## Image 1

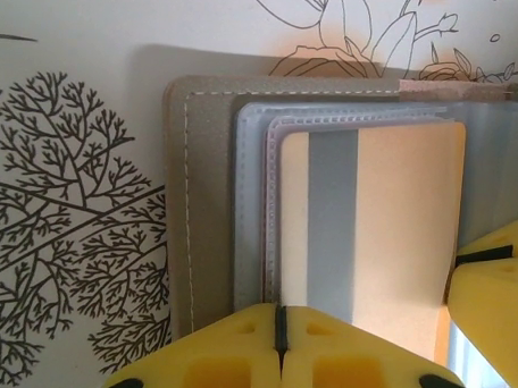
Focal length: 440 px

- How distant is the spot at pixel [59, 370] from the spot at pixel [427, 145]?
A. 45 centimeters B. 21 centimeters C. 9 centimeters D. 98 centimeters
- C
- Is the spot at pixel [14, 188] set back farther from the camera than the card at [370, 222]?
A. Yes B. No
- B
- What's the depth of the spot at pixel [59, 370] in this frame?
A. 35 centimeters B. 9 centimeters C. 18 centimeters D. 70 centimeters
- B
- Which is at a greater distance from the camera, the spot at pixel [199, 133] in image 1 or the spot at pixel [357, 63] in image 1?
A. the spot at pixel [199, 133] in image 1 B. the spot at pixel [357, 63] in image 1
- B
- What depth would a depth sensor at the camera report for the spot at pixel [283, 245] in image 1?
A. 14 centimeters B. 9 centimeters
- B
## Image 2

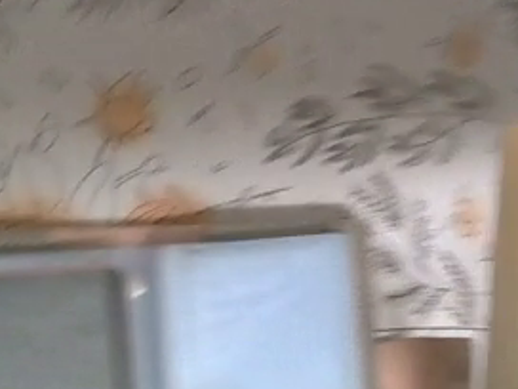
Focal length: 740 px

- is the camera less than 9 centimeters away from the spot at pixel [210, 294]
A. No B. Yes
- A
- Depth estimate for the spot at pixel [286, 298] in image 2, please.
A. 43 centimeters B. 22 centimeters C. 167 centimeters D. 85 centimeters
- B
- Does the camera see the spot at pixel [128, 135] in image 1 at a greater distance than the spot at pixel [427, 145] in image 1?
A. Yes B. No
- B
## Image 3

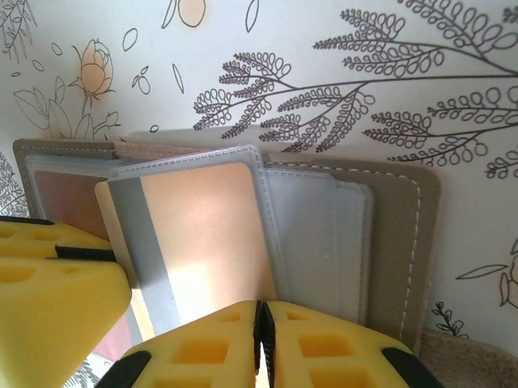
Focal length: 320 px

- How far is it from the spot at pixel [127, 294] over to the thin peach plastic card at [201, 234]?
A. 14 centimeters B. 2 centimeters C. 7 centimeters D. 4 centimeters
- D
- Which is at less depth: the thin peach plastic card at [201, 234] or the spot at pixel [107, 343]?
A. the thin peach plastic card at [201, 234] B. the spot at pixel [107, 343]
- A
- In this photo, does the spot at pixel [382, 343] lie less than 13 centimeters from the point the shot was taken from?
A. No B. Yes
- B
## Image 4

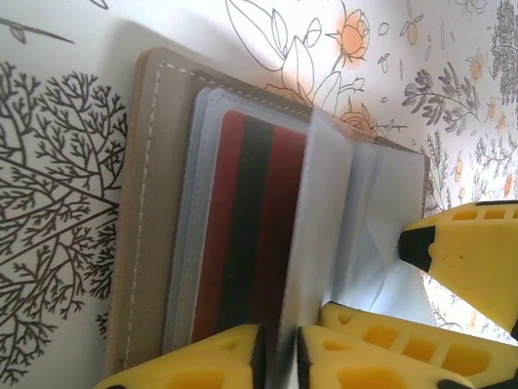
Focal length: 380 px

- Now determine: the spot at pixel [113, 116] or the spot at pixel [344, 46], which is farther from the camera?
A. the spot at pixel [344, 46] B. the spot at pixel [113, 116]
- A
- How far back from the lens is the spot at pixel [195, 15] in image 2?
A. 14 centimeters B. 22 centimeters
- B
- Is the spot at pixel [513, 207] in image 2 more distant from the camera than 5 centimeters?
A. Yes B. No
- A
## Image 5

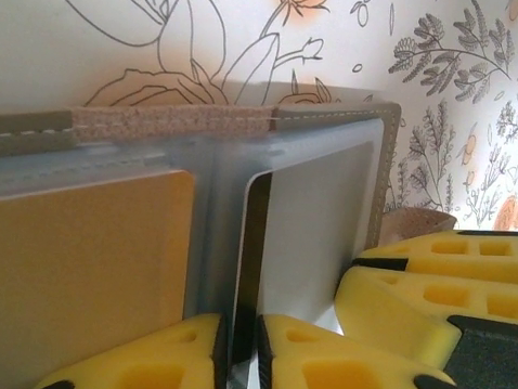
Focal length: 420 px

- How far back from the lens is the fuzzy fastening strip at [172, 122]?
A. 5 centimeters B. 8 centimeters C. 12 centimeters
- B
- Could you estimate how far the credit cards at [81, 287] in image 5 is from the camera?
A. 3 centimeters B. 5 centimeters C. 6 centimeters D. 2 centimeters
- C
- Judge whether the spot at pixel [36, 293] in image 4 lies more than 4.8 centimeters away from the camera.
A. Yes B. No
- A
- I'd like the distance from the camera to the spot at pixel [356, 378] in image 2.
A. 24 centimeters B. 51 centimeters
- A
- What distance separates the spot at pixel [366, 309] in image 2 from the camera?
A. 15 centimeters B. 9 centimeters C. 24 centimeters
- C
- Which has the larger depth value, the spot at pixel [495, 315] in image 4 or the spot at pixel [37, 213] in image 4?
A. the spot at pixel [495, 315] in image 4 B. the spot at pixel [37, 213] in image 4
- A
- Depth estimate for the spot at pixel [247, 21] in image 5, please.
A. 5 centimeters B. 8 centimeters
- B
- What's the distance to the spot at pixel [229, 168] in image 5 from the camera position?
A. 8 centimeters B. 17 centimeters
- A
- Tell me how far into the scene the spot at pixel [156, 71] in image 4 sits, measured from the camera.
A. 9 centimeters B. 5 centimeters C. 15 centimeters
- A
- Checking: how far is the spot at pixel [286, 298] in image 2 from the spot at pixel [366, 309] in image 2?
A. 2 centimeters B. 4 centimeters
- B
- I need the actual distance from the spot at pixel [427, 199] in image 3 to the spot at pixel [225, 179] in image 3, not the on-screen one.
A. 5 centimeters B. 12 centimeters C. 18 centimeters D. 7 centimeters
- A
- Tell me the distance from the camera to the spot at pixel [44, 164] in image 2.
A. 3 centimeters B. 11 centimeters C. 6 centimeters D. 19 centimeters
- D
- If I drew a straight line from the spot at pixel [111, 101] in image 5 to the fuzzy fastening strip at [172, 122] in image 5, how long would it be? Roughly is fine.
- 1 centimeter
